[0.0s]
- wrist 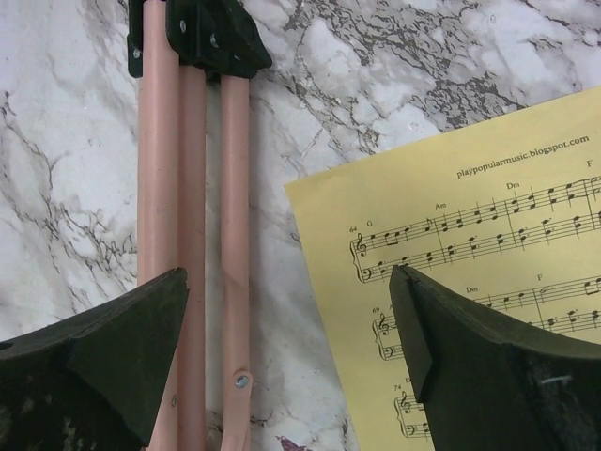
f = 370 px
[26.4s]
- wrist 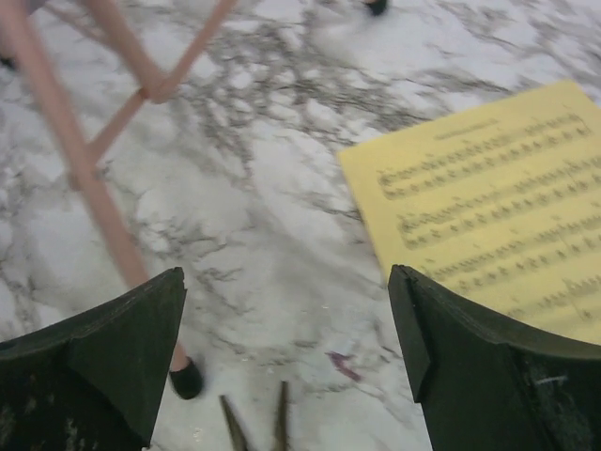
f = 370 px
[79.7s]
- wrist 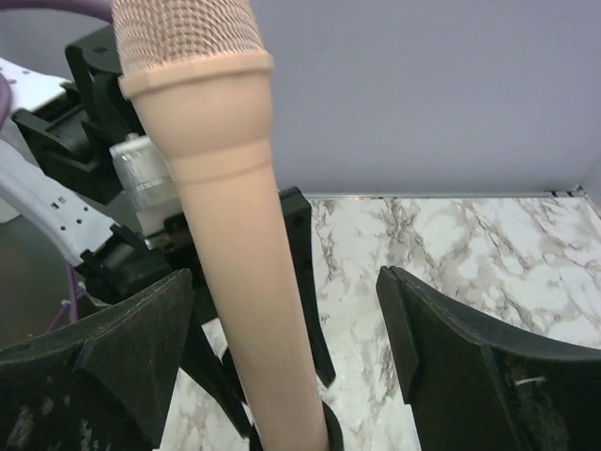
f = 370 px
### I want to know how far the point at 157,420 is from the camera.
The depth is 10.8 cm.

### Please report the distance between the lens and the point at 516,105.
The depth is 60.9 cm.

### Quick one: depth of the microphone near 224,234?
Around 12.0 cm.

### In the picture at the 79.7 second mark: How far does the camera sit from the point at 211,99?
Estimated at 10.3 cm.

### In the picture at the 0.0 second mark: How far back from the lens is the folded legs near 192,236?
That's 16.6 cm.

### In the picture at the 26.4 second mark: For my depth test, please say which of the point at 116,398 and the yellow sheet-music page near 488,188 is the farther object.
The yellow sheet-music page near 488,188 is the more distant one.

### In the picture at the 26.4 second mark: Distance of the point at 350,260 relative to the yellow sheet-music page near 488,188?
12.2 cm

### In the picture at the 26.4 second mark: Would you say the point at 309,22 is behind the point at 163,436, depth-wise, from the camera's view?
yes

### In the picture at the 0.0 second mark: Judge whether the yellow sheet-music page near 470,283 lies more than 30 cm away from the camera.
no

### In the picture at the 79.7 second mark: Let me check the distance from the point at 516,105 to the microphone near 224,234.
Best guess: 65.4 cm.

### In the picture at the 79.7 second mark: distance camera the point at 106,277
43.8 cm from the camera.

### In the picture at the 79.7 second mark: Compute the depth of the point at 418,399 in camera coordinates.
10.3 cm from the camera.

